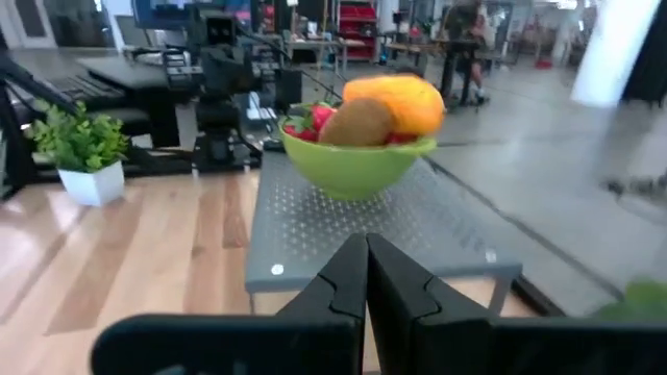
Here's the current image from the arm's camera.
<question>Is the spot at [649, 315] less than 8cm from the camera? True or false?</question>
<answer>false</answer>
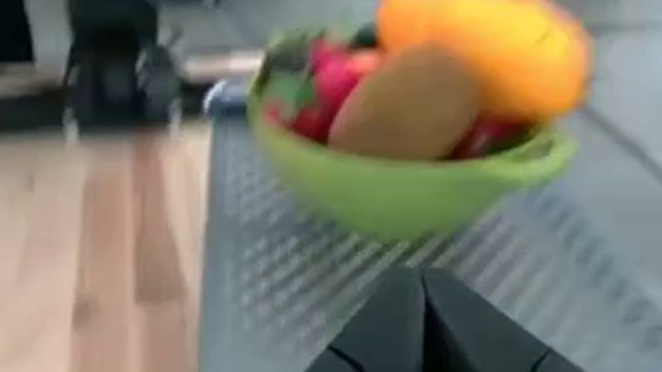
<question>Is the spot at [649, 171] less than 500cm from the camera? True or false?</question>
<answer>true</answer>
